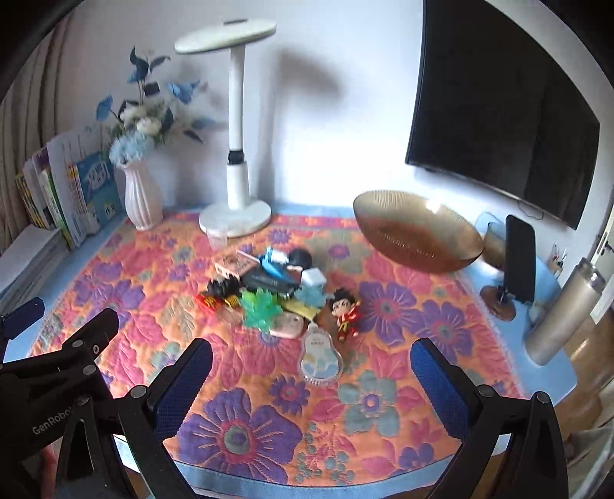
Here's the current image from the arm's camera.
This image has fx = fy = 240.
[request] How far into the scene is the amber ribbed bowl seen at (416,234), counting from the camera? Reply in plain English.
[reply] Approximately 48.6 cm.
[request] How far does the white desk lamp seen at (236,127) lie from the point of view of this shot? Reply in plain English.
[reply] Depth: 38.1 cm.
[request] Of the green plastic leaf seen at (261,309) and the printed box seen at (236,265), is the latter farther from the camera? Yes or no?
[reply] Yes.
[request] Give me the depth of the spot at (248,352). Reply in plain English.
[reply] Around 24.7 cm.
